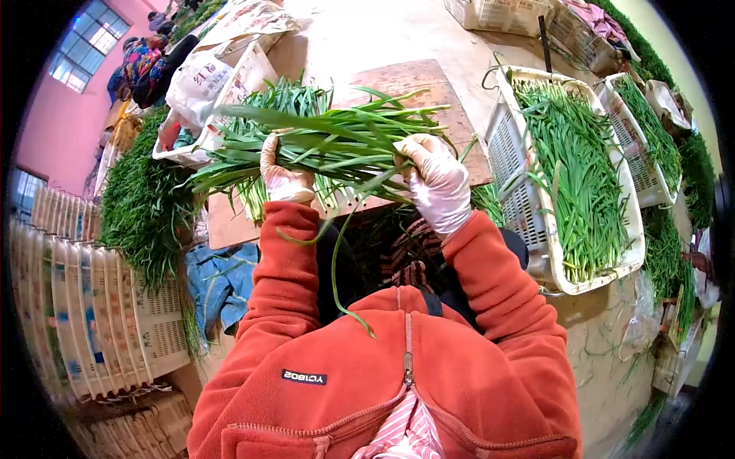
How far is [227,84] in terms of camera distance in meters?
0.682

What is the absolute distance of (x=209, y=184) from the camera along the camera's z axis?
1.036ft

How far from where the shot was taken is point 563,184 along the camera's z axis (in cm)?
44.9

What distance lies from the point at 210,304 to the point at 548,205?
1.310 meters

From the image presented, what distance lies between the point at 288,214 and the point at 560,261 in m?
0.565

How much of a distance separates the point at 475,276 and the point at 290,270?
24.5 centimetres

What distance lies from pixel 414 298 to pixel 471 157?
0.341 m

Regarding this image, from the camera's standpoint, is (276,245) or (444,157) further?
(276,245)

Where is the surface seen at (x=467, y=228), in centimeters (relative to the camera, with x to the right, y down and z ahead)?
(11.2, -0.5, 25.6)

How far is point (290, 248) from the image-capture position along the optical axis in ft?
1.016

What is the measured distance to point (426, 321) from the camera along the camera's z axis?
24.2cm

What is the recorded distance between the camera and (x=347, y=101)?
0.561 meters

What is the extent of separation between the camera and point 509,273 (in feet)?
0.835

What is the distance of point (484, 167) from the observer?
479 mm

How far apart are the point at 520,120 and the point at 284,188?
1.919 feet

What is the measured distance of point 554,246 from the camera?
41.8cm

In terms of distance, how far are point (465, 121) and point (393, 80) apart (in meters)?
0.240

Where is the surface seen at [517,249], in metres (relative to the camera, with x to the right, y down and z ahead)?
(0.261, 0.030, 0.359)

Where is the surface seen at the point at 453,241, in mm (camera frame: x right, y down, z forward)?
(97, 10, 263)
